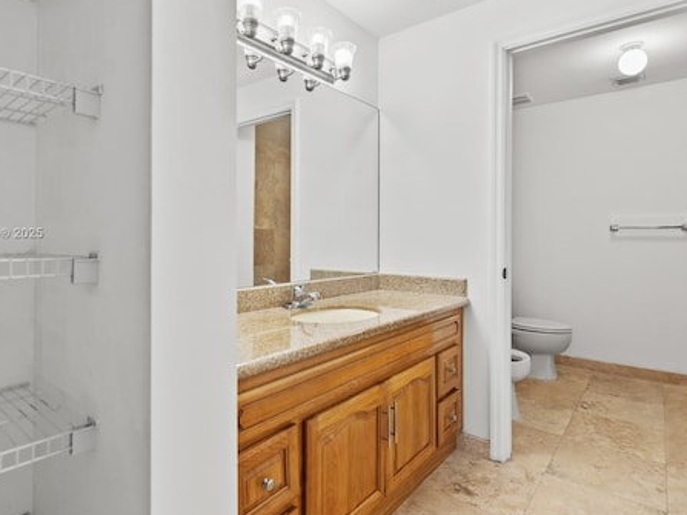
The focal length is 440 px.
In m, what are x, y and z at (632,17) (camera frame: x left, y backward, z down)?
(-1.20, -1.80, -1.00)

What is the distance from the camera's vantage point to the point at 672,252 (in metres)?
3.24

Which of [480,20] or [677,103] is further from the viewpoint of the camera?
[677,103]

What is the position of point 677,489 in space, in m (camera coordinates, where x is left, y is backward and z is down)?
(-1.42, -1.96, 0.98)

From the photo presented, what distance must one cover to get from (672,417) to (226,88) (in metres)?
3.13

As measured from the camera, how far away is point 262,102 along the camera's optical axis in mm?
1926

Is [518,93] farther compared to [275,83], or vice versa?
[518,93]

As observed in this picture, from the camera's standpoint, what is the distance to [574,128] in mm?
3569

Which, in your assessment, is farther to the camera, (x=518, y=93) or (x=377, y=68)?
(x=518, y=93)

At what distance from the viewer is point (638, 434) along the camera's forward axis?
2480mm

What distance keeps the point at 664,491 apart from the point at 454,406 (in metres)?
0.90

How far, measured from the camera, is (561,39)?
1983 millimetres

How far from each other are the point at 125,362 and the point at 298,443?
2.11 feet

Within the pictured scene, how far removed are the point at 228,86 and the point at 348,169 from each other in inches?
62.3

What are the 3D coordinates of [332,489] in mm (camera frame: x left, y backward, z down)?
(34, -1406, 710)

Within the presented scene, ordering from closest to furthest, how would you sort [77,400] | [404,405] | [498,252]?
[77,400]
[404,405]
[498,252]

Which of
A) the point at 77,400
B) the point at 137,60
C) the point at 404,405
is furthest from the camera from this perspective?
the point at 404,405

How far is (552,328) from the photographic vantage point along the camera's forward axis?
126 inches

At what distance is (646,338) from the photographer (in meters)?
3.35

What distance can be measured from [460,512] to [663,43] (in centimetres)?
286

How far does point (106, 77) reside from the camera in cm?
83

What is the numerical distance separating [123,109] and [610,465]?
2471mm

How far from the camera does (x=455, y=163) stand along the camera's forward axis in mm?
2250
